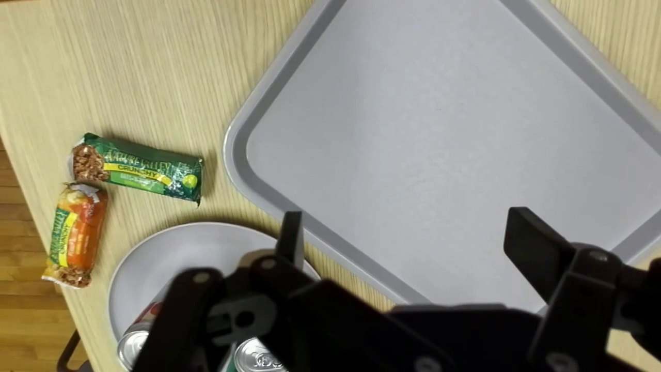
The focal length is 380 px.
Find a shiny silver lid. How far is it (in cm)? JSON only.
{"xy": [131, 342], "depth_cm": 33.2}
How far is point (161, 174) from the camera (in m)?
0.369
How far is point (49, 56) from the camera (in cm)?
36.2
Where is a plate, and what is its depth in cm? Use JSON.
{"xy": [196, 244], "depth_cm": 41.6}
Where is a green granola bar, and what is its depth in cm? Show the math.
Position in the image: (117, 161)
Endpoints: (71, 154), (201, 179)
Size in the image = sqrt((201 - 71)^2 + (179 - 154)^2) = 132 px
Physical size: about 12.8 cm
Distance = focal length * physical size / size in the image = 380 * 12.8 / 132 = 36.8 cm
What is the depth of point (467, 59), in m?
0.345
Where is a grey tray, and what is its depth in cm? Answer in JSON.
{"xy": [437, 112], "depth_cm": 36.2}
